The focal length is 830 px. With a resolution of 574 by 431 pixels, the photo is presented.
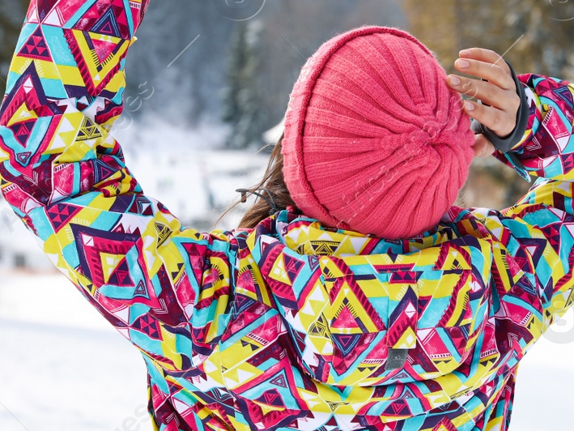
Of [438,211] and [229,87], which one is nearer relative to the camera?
[438,211]

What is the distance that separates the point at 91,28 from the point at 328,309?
22.0 inches

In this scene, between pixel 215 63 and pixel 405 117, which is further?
pixel 215 63

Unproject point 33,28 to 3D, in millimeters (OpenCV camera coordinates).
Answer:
(-378, -283, 1299)

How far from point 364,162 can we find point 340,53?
197mm

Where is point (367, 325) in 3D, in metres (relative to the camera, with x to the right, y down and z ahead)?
(0.13, 0.17, 1.29)

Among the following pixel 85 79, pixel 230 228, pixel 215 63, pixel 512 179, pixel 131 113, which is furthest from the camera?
pixel 215 63

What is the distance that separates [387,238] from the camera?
1.38 metres

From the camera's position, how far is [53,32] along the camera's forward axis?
1.29 m

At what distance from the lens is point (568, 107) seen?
1.51 metres

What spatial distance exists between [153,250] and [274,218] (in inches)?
9.2

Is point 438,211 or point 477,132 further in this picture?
point 477,132

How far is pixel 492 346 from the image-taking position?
142cm

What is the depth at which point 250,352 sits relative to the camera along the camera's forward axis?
1349mm

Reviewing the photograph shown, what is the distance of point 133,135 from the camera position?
1433 centimetres

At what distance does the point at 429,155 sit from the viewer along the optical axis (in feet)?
4.30

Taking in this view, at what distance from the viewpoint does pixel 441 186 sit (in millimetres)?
1349

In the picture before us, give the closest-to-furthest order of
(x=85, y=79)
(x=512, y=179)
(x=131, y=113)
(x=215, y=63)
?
(x=85, y=79) → (x=131, y=113) → (x=512, y=179) → (x=215, y=63)

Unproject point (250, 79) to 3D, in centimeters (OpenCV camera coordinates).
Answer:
(-88, -336, 2069)

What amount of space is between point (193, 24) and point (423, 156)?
109 ft

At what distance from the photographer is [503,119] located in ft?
4.84

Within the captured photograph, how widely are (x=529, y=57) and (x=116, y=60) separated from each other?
24951 millimetres

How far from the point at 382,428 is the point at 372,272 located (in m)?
0.28
